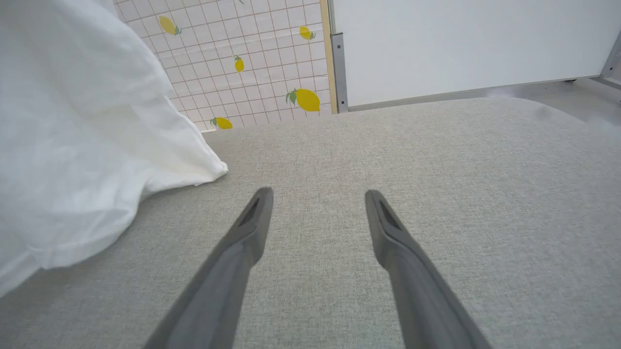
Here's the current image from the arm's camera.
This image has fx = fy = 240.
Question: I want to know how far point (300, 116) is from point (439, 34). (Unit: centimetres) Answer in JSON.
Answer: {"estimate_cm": 61.8}

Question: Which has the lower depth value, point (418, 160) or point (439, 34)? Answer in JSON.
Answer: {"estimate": "point (418, 160)"}

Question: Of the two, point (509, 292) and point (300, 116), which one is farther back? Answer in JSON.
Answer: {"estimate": "point (300, 116)"}

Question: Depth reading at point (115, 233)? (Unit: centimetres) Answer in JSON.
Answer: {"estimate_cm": 20.5}

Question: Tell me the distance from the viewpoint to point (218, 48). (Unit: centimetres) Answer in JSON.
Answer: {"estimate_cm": 76.2}

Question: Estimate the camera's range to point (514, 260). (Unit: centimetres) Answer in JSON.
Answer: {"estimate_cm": 15.6}

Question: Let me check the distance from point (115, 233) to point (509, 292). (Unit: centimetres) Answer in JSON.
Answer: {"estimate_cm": 29.9}

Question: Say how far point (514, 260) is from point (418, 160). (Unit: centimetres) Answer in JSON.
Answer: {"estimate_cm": 11.9}

